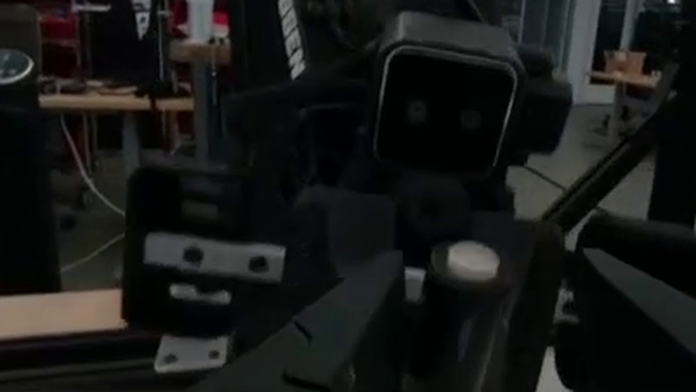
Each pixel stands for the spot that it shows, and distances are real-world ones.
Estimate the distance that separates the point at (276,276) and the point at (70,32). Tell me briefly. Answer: That's roughly 137.6 inches.
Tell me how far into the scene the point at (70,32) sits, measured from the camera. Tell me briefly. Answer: Maybe 127.1 inches.
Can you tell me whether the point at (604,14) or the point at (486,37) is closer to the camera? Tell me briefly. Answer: Pretty sure it's the point at (486,37).
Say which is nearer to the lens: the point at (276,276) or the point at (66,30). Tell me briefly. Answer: Pretty sure it's the point at (276,276).
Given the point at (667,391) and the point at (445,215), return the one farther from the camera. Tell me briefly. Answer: The point at (445,215).
